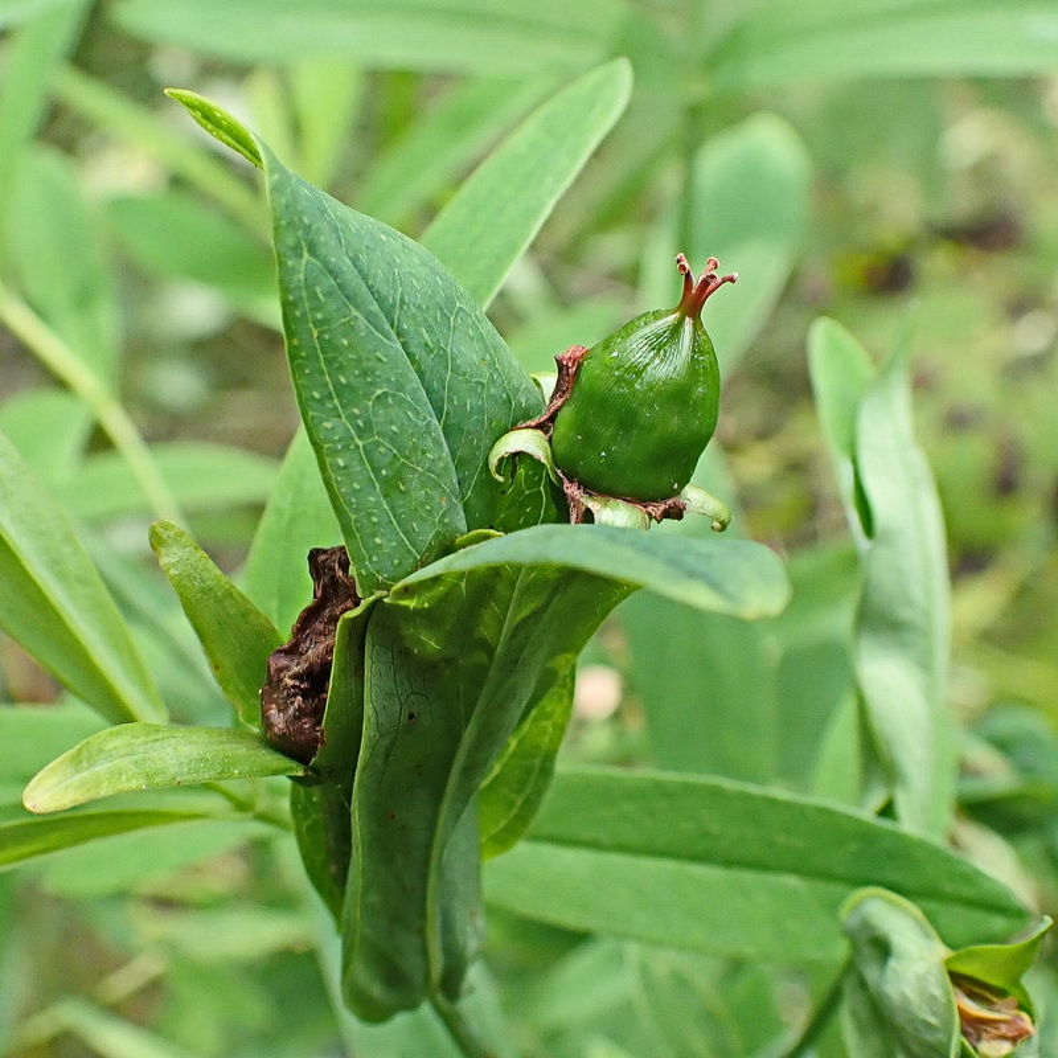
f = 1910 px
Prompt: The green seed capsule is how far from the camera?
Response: ~10.7 centimetres.

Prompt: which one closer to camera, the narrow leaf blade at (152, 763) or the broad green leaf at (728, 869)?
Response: The narrow leaf blade.

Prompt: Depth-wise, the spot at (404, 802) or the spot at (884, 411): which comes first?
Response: The spot at (404, 802).

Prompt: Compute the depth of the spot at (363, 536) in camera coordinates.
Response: ~10.7 centimetres.

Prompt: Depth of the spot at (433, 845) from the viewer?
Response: ~12.3 centimetres.

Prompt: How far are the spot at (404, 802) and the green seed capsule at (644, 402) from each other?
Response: ~3.1 centimetres.

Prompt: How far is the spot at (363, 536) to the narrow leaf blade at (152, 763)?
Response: ~1.8 centimetres.

